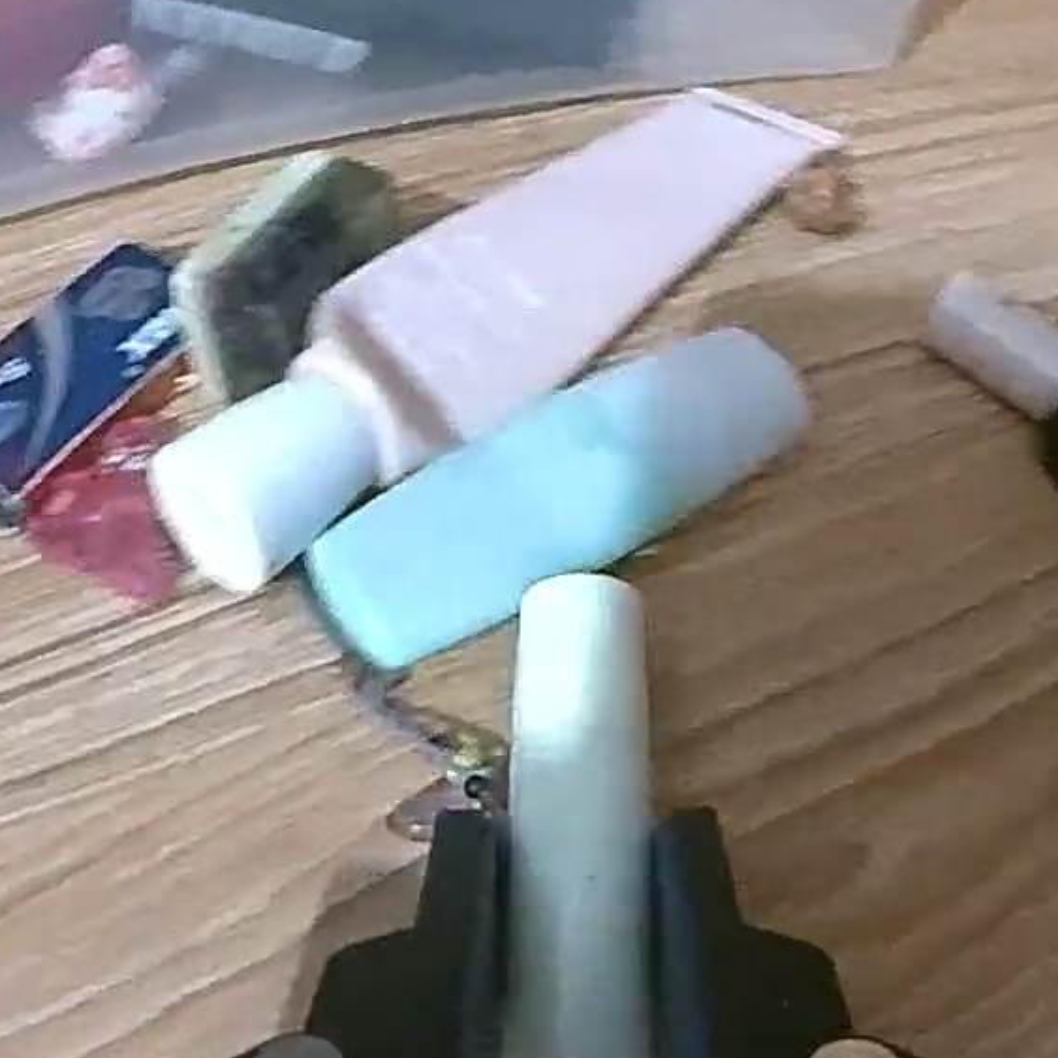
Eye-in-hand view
Input: So how long's the white cap at (254, 483), in cm? Reply in plain English.
Output: In real life, the white cap at (254, 483) is about 2.8 cm long.
Input: Give me the width of the white cap at (254, 483), please. In cm, please. Reply in plain English.
Output: The width across the white cap at (254, 483) works out to 2.0 cm.
Input: Can you tell how far the white cap at (254, 483) is from the camera, in cm? Reply in plain English.
Output: Relative to the camera, the white cap at (254, 483) sits at a depth of 13.5 cm.
